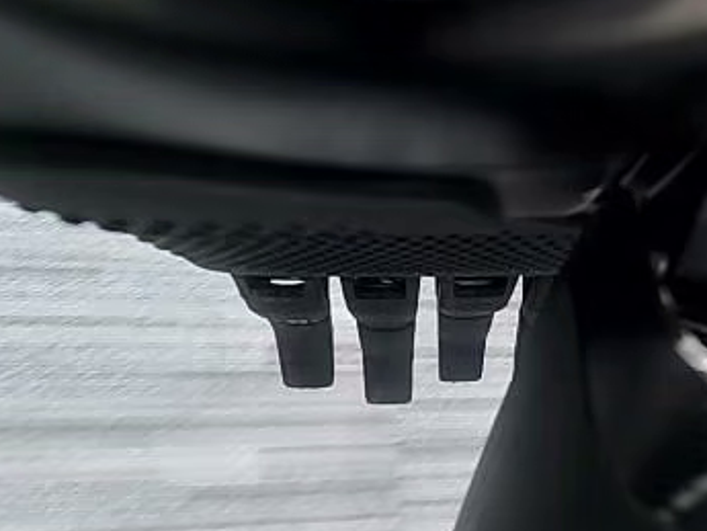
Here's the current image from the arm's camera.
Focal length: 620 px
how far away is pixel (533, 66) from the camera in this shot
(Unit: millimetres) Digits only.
54
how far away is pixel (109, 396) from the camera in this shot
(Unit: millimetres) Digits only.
592
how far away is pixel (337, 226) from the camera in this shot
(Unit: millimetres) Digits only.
75
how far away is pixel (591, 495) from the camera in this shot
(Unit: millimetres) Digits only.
65
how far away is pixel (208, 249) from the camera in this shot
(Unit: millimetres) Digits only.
89
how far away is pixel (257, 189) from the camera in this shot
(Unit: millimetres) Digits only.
66
